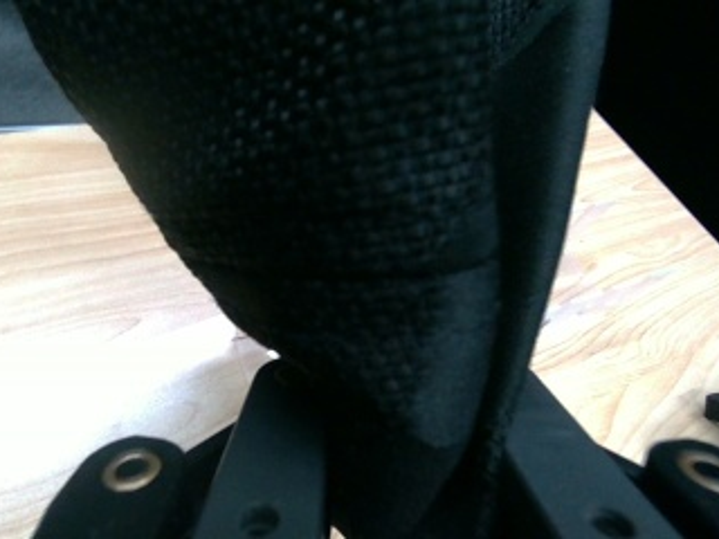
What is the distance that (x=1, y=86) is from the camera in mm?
1200

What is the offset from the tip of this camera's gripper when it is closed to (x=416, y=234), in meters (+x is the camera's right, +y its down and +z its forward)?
(0.006, -0.010, -0.061)

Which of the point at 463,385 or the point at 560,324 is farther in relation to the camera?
the point at 560,324

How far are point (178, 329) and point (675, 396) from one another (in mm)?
366

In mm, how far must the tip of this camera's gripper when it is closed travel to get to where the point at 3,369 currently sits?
247

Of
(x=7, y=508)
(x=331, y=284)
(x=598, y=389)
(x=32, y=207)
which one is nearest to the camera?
(x=331, y=284)

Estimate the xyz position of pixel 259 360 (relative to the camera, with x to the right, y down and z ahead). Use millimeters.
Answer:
(-63, 57, 300)

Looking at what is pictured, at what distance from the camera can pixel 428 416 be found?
6.3 centimetres

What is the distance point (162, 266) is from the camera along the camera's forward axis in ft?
1.03

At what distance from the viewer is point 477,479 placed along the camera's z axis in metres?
0.07

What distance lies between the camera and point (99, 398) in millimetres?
260

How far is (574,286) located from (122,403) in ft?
1.15

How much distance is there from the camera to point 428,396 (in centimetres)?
6.2

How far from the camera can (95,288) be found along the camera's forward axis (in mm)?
292

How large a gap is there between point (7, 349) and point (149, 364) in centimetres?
7.8

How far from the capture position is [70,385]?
10.19 inches

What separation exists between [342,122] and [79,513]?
52mm

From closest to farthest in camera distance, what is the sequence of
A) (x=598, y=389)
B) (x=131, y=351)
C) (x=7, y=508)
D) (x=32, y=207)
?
1. (x=7, y=508)
2. (x=131, y=351)
3. (x=32, y=207)
4. (x=598, y=389)

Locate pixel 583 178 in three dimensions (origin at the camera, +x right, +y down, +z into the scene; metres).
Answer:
(0.221, -0.090, 0.499)

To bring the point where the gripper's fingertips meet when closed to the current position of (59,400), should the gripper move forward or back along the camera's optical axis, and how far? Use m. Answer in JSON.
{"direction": "forward", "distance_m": 0.141}

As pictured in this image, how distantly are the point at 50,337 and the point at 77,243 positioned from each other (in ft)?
0.22

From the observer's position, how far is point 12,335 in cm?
26.2

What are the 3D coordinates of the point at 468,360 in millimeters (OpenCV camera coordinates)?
(13, 11, 62)

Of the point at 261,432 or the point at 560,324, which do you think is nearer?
the point at 261,432

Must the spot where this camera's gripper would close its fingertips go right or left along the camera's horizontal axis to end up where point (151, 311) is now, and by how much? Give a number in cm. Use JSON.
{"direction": "left", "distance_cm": 13.1}

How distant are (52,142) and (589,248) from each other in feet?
1.47

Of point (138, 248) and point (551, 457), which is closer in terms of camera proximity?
point (551, 457)
